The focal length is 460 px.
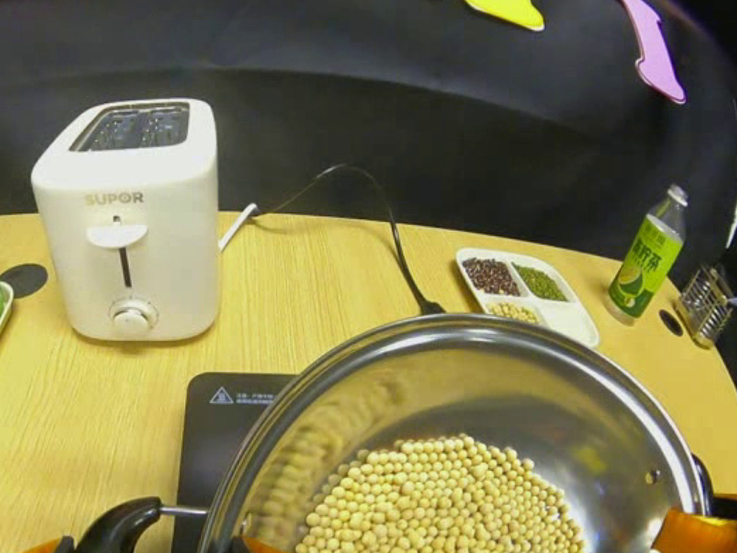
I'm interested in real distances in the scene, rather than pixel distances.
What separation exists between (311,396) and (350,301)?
0.808 feet

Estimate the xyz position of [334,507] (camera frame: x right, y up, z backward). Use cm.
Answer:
(-0.7, -11.4, -18.0)

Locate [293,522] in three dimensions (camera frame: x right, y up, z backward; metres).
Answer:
(-0.023, -0.116, -0.165)

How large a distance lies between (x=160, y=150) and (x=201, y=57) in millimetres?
276

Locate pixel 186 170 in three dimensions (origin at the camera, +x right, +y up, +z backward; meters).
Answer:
(-0.098, 0.072, -0.239)

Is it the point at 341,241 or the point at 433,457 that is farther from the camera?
the point at 341,241

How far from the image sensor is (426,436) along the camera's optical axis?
225mm

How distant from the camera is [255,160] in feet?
1.725

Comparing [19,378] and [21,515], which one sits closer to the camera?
[21,515]

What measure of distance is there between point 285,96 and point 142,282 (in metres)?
0.342

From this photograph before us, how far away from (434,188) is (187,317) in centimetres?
43.6

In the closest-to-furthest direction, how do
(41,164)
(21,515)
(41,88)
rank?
1. (21,515)
2. (41,164)
3. (41,88)

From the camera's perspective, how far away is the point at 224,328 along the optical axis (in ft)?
1.113

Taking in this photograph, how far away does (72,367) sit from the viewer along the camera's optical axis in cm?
26.0

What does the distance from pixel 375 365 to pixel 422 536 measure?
9.3 cm

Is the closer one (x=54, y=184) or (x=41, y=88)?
(x=54, y=184)

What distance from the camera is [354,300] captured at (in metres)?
0.414

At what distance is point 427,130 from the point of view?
57.6 cm

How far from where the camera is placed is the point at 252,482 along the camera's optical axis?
13.0 centimetres

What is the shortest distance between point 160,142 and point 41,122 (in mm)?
284

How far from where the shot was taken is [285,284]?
1.335ft

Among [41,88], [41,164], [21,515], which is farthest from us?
[41,88]

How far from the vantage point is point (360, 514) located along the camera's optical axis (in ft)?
0.590
